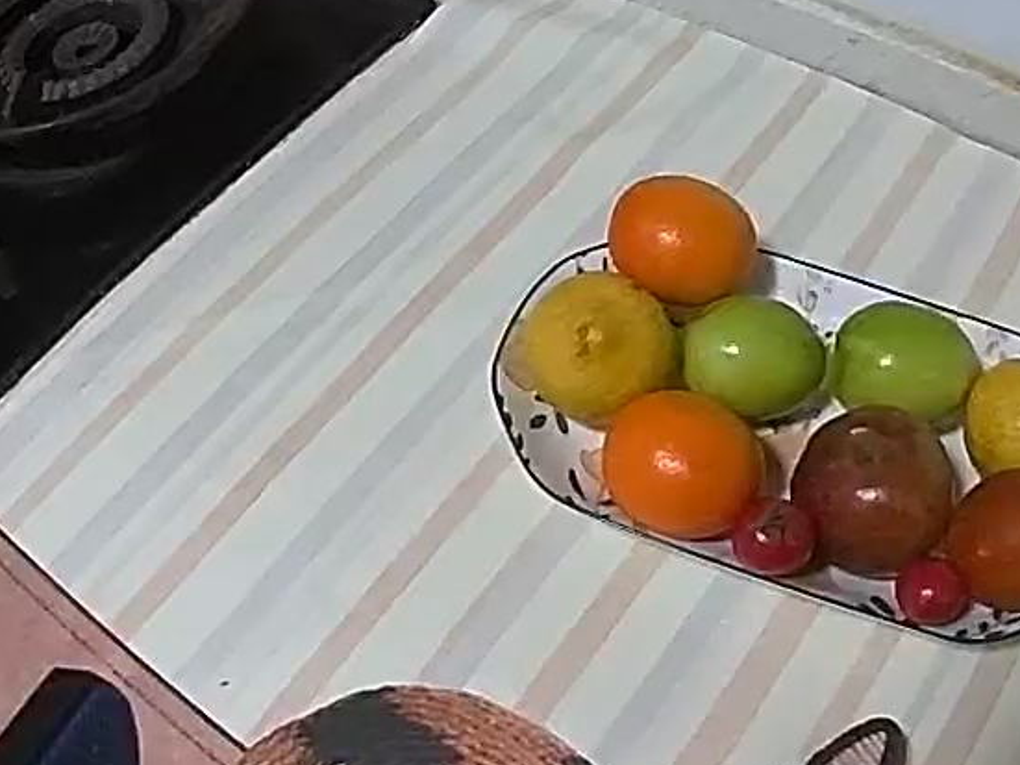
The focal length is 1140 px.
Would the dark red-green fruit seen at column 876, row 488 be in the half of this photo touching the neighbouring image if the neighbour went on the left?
No.
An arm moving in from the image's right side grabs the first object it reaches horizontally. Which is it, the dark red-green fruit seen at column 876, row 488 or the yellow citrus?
The dark red-green fruit.
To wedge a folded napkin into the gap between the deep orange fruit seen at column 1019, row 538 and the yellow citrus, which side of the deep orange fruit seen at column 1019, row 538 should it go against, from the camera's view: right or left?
Left.
